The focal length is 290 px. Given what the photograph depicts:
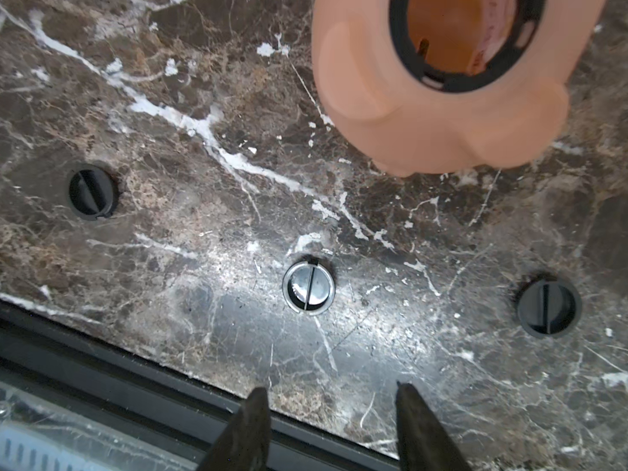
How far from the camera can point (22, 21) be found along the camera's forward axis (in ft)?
0.675

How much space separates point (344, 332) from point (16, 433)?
274 millimetres

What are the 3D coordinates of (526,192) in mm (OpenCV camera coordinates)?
(131, -25, 170)

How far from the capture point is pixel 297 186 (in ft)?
0.627

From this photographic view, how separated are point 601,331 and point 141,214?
315 mm

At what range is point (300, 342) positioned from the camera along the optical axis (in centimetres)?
20.5

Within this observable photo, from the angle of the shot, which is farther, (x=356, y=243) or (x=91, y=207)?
(x=91, y=207)

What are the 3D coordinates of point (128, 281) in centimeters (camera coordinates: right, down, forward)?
(-13.4, 3.2, 21.9)

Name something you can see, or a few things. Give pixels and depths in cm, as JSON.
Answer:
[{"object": "tipped peach-pink plastic piggy bank", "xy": [435, 114], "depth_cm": 8.9}, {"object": "small round black plug", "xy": [307, 288], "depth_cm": 19.7}]

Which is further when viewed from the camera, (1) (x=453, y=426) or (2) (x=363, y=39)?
(1) (x=453, y=426)

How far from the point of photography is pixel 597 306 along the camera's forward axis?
17.1 cm

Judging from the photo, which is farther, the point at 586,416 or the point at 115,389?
the point at 115,389

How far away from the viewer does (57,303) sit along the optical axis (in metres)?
0.230

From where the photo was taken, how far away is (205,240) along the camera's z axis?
0.206 m

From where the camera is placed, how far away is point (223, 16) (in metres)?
0.185

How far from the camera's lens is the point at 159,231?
210 millimetres

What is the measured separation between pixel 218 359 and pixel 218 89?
0.174 m

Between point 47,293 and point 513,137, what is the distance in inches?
12.07
